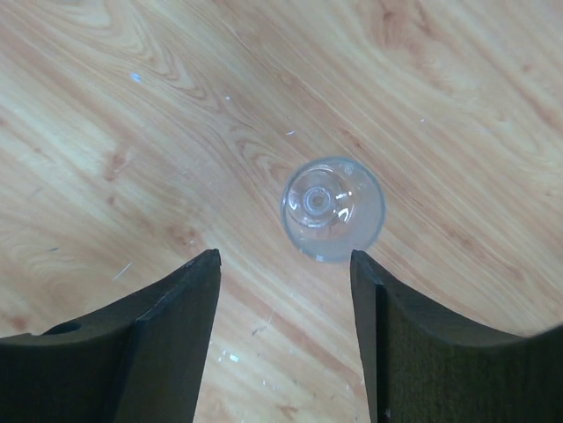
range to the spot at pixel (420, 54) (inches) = 13.5
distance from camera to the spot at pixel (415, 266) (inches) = 14.2
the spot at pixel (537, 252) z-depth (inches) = 14.3
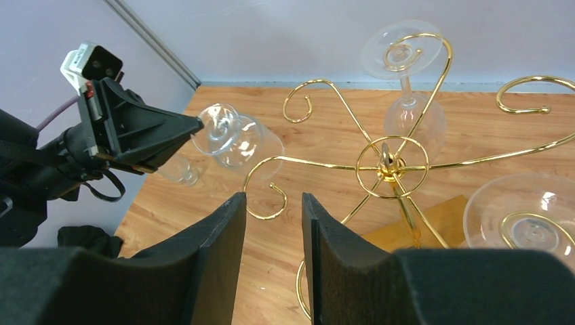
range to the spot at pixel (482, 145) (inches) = 20.4
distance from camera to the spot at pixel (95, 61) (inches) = 12.8
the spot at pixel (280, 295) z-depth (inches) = 21.4
